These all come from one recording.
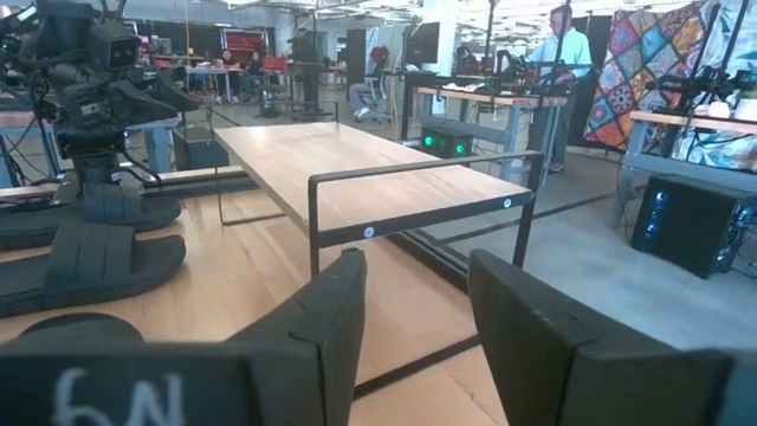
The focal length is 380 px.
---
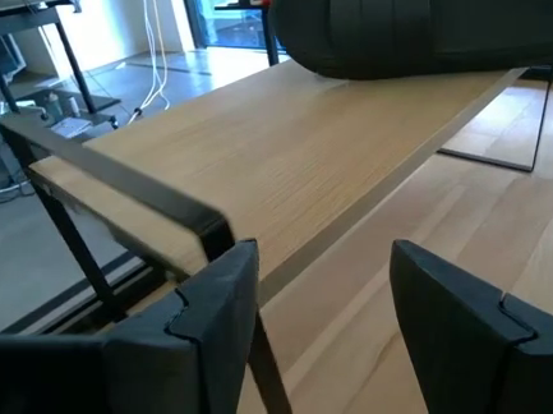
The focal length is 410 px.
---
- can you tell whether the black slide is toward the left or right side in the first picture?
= left
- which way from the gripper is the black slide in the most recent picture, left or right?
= right
